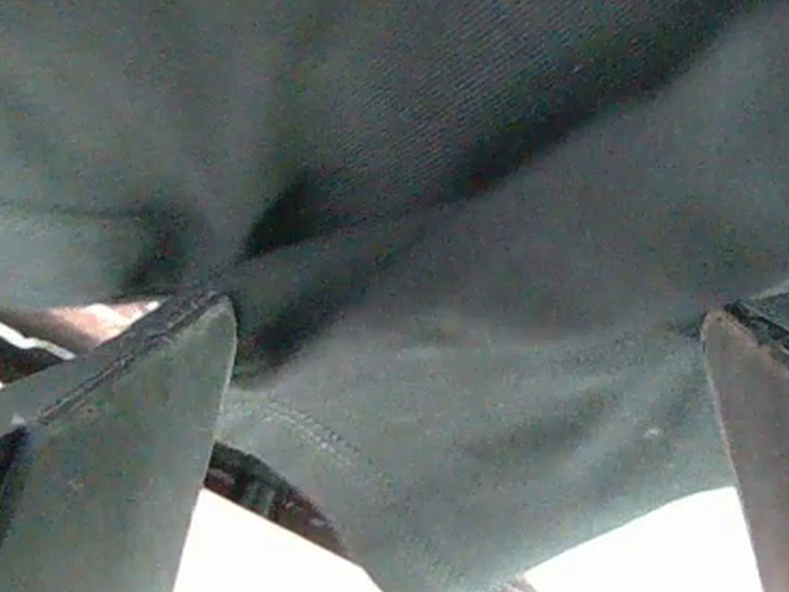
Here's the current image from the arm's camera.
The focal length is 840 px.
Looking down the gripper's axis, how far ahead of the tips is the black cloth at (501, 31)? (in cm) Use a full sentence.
Moving straight along its axis, the tool tip reaches the level of the black cloth at (501, 31) after 1.6 centimetres.

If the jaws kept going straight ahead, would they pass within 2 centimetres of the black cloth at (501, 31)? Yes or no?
no

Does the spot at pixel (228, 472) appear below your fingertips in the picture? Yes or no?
Yes.

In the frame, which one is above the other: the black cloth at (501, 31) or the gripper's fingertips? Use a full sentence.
In the frame, the black cloth at (501, 31) is above the gripper's fingertips.

